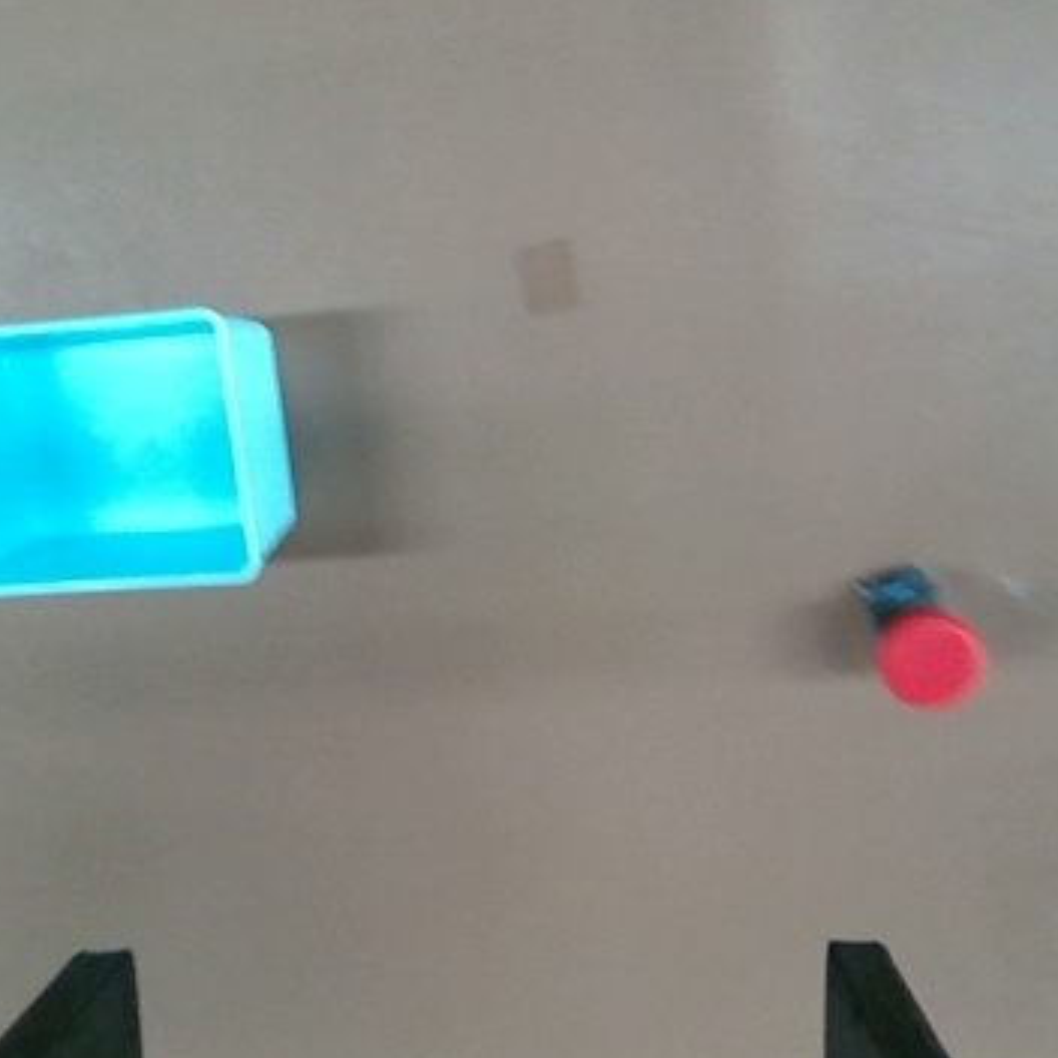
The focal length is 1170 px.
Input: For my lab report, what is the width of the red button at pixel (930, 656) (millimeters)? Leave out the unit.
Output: 39
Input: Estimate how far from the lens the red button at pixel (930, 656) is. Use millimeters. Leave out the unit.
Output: 447
